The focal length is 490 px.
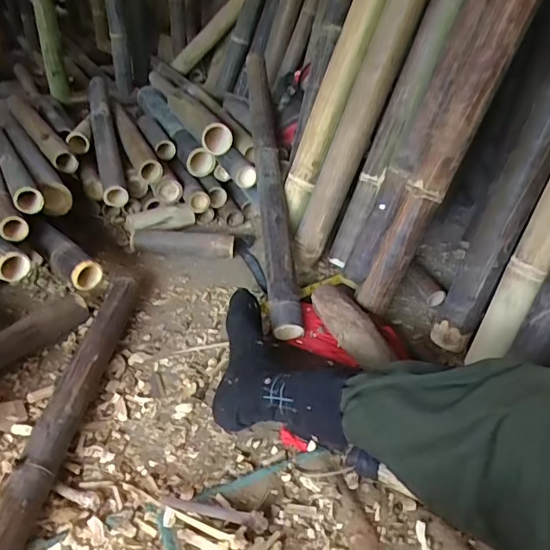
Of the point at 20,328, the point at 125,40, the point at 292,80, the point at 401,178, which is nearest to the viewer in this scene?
the point at 20,328

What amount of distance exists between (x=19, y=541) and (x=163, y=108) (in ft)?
3.761

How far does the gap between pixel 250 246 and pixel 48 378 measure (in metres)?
0.507

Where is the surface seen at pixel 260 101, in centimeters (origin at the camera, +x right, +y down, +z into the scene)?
(-3.6, -43.5, 123.5)

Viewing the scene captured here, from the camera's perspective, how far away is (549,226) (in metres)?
0.734

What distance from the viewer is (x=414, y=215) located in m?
0.831

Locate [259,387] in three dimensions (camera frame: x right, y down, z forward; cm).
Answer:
(-2.1, 15.8, 69.3)

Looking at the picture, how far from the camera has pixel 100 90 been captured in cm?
141.6

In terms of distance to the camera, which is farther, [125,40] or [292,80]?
[125,40]

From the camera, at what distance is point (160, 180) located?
1.139 meters

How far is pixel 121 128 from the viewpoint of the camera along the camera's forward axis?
1.301 m

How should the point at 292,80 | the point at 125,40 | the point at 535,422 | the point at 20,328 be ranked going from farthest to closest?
1. the point at 125,40
2. the point at 292,80
3. the point at 20,328
4. the point at 535,422

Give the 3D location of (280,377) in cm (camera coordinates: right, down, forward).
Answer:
(0.8, 14.2, 68.5)

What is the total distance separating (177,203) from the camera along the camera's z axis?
1.161 meters

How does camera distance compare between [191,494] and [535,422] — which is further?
[191,494]

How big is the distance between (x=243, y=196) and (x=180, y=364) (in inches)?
20.54

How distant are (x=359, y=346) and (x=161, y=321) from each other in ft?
1.229

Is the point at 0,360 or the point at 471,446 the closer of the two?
the point at 471,446

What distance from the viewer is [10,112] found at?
142.8 cm

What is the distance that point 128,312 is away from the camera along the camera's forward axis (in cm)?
90.0

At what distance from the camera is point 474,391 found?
0.540 meters

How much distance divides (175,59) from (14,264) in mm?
1482

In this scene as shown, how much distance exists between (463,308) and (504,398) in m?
0.345
